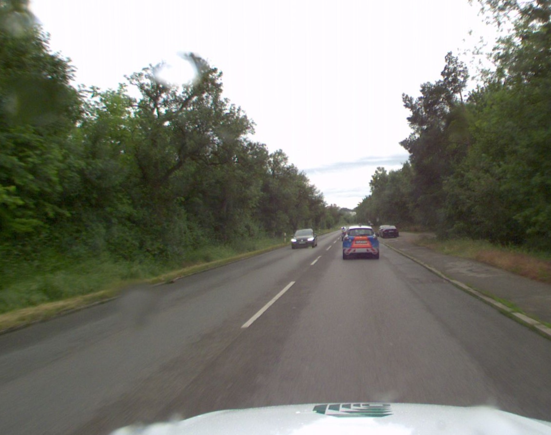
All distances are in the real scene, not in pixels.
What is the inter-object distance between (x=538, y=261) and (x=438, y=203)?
15685mm

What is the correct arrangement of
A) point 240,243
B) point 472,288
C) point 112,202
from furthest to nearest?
1. point 240,243
2. point 112,202
3. point 472,288

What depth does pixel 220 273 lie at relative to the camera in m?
18.2

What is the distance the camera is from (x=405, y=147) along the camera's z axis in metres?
28.4

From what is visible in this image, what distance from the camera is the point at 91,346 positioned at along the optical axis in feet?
23.1

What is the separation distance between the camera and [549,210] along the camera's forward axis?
12152mm

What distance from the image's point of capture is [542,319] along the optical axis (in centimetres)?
652

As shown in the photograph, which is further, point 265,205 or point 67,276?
point 265,205

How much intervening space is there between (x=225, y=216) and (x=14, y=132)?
20.6 metres

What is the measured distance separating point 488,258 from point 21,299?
13613 millimetres

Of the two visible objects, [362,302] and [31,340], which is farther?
[362,302]

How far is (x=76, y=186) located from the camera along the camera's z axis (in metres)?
20.0

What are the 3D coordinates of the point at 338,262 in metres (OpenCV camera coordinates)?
(2.75, 1.87, 19.69)

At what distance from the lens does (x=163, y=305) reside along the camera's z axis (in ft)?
34.8

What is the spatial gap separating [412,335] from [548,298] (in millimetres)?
3916

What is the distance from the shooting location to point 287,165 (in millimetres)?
55526

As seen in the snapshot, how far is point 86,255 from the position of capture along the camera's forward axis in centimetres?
1876

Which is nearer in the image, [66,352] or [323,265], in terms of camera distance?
[66,352]

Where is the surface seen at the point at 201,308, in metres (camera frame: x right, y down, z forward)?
(-1.39, 1.80, 9.79)

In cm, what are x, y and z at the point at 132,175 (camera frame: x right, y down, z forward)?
(-688, -204, 2501)

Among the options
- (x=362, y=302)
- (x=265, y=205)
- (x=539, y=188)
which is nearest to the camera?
(x=362, y=302)

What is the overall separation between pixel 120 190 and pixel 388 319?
60.9 feet

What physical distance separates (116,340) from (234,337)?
1858 millimetres
